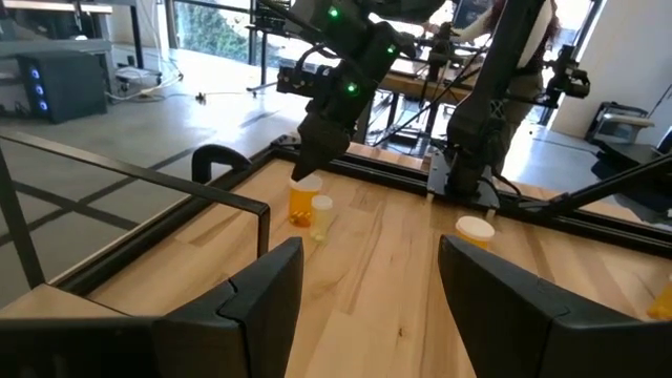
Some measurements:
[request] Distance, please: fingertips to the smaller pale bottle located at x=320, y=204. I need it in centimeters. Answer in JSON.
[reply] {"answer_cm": 32.6}
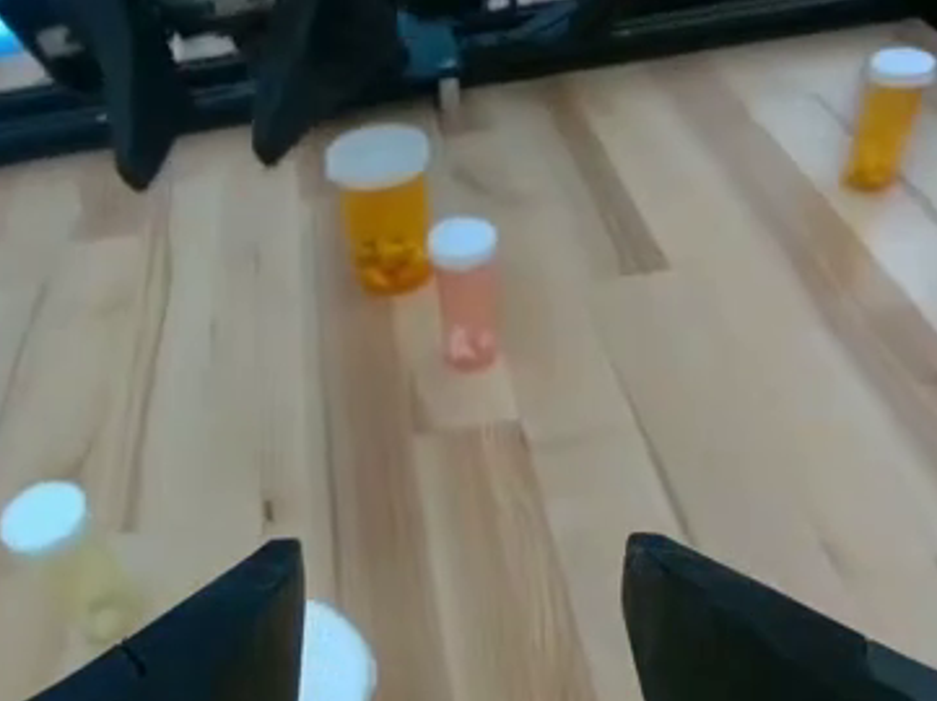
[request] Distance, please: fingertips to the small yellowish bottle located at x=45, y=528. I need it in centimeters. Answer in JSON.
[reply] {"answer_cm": 17.7}
